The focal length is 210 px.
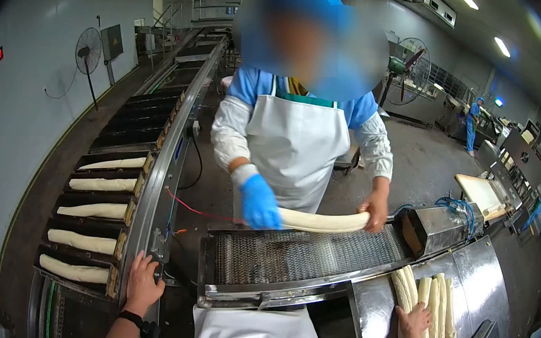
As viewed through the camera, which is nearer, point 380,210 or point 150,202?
point 380,210

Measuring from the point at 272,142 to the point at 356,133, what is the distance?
286 mm

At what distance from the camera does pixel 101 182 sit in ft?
1.77

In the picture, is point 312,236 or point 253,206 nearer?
point 253,206

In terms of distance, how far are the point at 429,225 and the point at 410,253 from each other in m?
0.13

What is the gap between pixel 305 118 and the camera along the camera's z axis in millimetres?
550

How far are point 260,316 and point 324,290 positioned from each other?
27.6 cm

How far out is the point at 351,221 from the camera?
490 mm

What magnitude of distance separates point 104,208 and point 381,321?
0.91 m

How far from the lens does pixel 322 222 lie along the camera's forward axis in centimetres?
49.2

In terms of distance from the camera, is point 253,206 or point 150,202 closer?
point 253,206

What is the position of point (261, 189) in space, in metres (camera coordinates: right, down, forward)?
(-0.021, 0.048, 0.496)

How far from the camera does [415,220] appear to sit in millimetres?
617

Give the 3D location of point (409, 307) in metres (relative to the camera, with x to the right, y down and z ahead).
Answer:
(0.447, 0.421, 0.425)

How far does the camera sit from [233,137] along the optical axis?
572 mm

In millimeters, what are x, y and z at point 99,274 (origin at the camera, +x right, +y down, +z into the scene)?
(-429, 256, 331)

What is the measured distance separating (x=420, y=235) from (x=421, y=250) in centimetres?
5.7

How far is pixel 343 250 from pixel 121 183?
2.551ft

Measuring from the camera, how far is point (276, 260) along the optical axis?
1.853ft

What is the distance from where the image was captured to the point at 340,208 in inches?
68.84

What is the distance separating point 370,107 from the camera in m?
0.58
